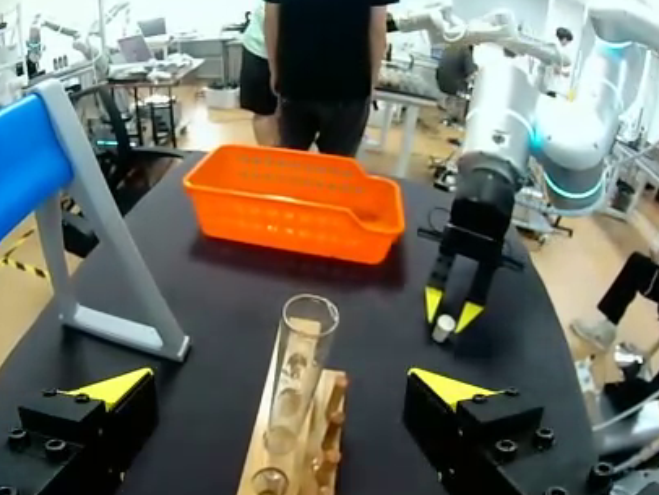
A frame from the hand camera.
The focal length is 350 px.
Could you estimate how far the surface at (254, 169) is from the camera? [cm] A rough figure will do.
54 centimeters.
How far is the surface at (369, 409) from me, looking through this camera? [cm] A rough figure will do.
30 centimeters.
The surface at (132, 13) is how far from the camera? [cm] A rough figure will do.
230 centimeters.
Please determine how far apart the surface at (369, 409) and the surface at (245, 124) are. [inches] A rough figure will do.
125 inches.
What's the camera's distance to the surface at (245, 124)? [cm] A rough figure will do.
307 centimeters.
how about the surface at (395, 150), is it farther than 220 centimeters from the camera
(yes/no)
Yes.
